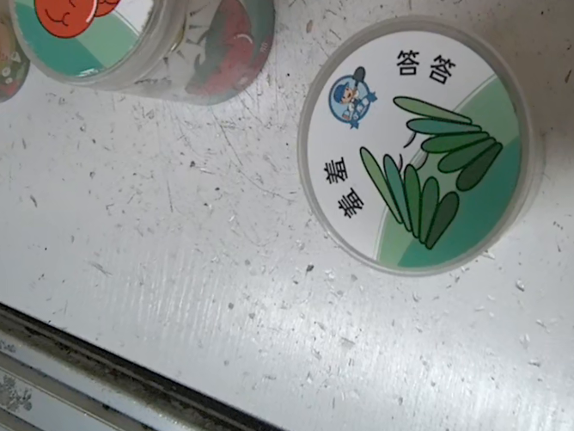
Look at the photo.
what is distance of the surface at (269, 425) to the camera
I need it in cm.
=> ~33.0 cm
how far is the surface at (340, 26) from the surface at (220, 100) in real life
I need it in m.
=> ~0.075 m
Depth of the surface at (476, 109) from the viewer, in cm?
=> ~17.9 cm
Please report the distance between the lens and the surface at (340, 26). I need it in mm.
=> ~290 mm
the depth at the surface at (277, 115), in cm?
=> ~30.9 cm
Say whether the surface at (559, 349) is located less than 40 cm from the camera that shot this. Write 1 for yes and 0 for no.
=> 1
